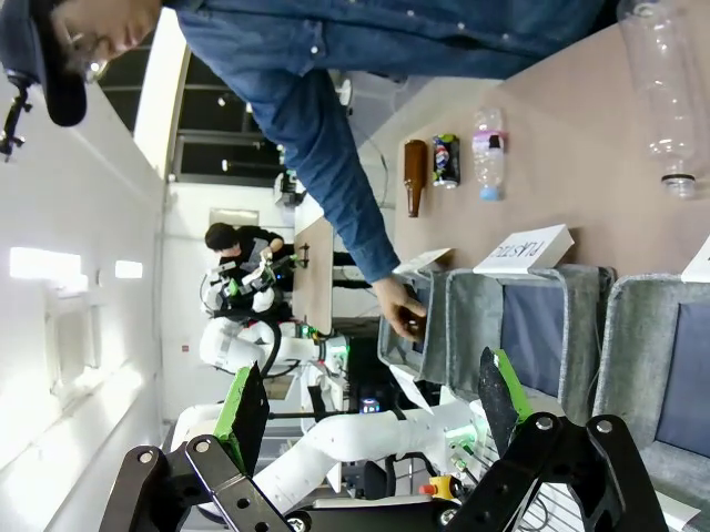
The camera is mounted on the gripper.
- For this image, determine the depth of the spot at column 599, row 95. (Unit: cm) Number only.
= 45.1
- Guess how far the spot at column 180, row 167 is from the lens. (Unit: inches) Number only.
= 222.9
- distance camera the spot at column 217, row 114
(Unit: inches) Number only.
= 231.9
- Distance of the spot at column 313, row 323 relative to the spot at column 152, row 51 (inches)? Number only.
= 227.0
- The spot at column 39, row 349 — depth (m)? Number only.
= 1.897
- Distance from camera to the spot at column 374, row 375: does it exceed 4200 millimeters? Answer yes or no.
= No
